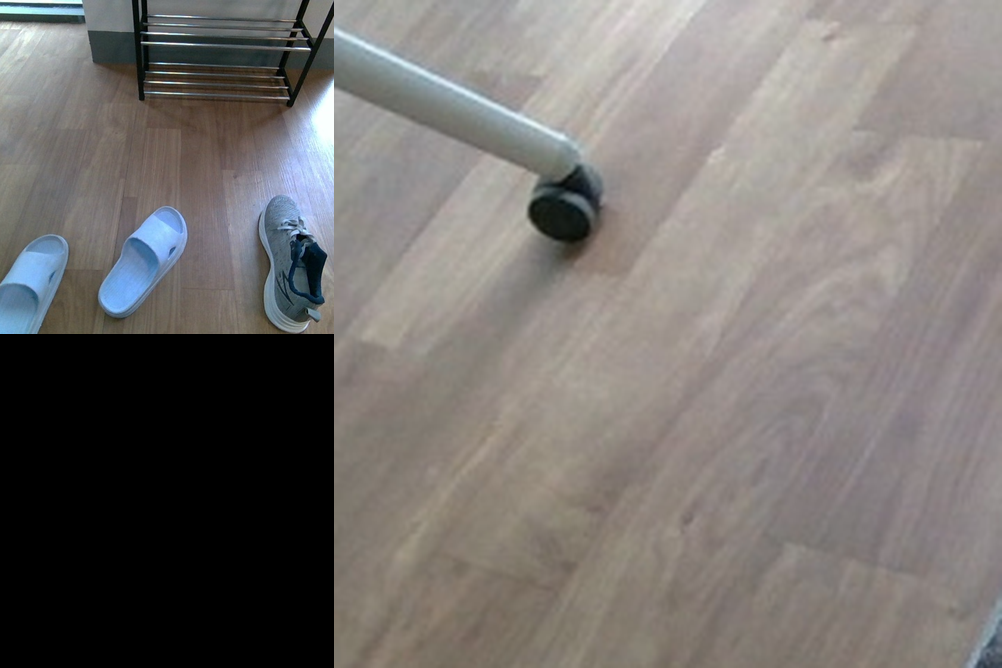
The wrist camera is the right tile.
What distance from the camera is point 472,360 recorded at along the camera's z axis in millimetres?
933

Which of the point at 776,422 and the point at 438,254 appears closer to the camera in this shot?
the point at 776,422

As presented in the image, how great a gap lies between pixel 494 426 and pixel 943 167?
351mm

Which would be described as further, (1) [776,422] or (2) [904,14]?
(2) [904,14]

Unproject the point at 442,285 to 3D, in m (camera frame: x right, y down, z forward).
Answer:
(-0.168, -0.034, 1.010)

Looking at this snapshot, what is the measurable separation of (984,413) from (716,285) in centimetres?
23.9

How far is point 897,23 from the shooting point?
98.1 cm

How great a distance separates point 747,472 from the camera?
2.440ft

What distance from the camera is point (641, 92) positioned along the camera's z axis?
3.492 feet

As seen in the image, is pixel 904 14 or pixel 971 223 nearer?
pixel 971 223

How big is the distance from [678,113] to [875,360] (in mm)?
342

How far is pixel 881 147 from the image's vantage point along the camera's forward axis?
891 millimetres

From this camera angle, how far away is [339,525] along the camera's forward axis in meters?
0.880

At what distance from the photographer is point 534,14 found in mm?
1219

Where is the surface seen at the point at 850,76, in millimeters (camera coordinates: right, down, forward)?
(140, -194, 962)

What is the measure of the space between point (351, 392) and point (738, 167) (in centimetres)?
32.8

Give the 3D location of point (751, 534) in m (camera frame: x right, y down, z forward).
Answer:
(0.047, 0.115, 0.712)

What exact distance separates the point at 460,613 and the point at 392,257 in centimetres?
37.7

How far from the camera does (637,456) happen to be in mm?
795

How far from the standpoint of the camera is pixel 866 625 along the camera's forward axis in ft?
2.087
